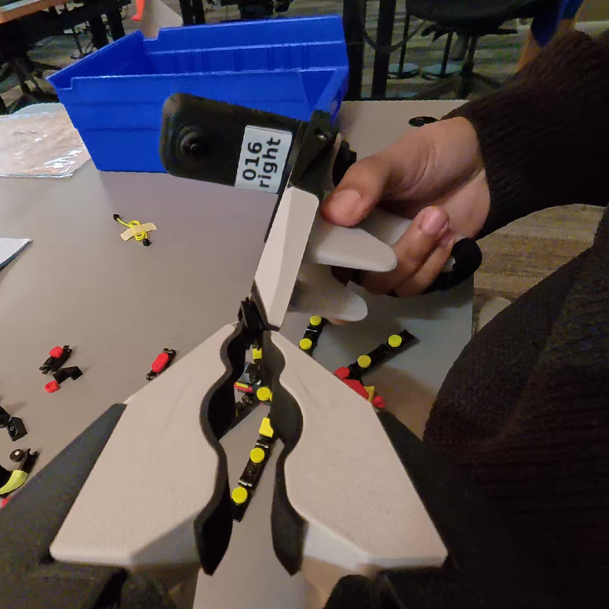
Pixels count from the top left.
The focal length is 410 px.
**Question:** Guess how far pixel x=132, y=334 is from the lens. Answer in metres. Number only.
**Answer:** 0.297

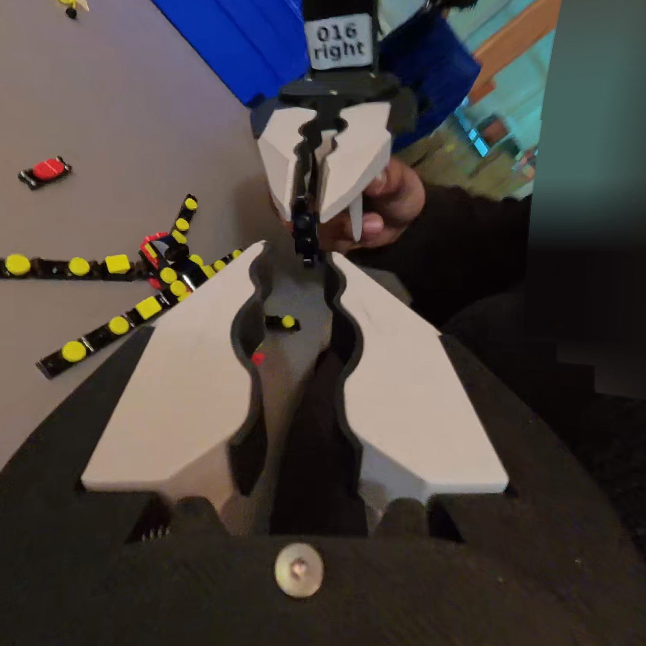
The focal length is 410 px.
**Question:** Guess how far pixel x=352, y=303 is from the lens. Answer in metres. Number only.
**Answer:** 0.105

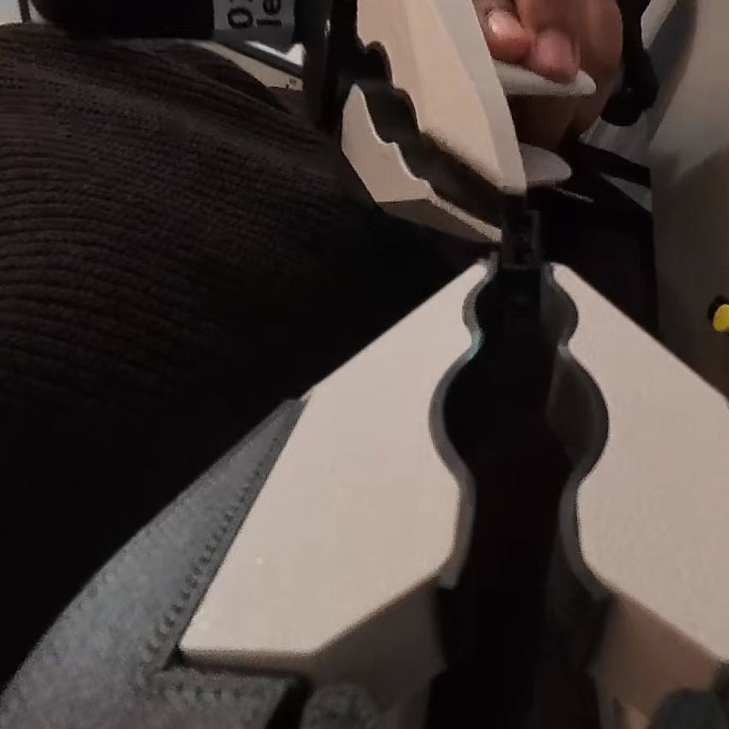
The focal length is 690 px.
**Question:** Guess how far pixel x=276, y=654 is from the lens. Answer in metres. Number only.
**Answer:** 0.069

